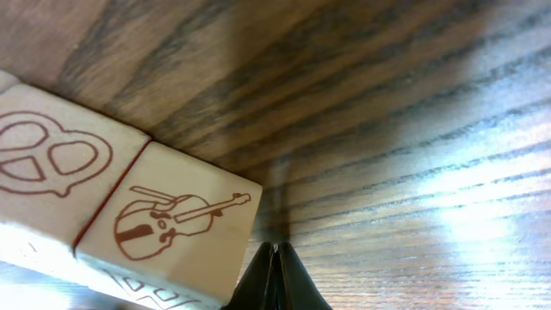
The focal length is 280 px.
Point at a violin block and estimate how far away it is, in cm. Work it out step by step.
Location: (165, 239)
Opposite edges: (104, 207), (242, 262)
Apparent size = √((242 − 104)² + (262 − 207)²) = 149 px
Real size ≈ 3.3 cm
Depth = focal length × real size / apparent size = 280 × 3.3 / 149 = 6.2 cm
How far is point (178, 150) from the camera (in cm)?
7.1
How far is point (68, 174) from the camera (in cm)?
6.3
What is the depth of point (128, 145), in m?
0.067
